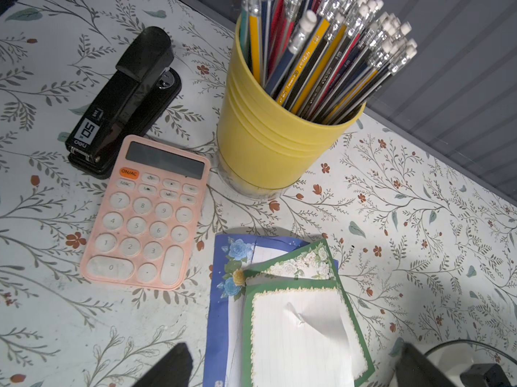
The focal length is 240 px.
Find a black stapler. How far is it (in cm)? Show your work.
Position in the image: (144, 85)
Edges: (79, 168), (171, 46)
Span in pixels = √((171 − 79)² + (168 − 46)²) = 153 px
Real span ≈ 14.7 cm
Distance from the camera = focal length × real span ÷ span in pixels = 240 × 14.7 ÷ 153 = 23.1 cm
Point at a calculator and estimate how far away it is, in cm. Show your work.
Position in the image: (144, 228)
Edges: (127, 285), (170, 146)
Span in pixels = √((170 − 127)² + (285 − 146)²) = 145 px
Real span ≈ 13.7 cm
Distance from the camera = focal length × real span ÷ span in pixels = 240 × 13.7 ÷ 145 = 22.7 cm
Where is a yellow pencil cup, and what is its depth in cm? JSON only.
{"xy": [270, 143], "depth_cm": 19.5}
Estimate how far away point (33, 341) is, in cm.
19.3
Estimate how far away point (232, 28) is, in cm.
37.4
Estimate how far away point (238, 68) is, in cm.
16.7
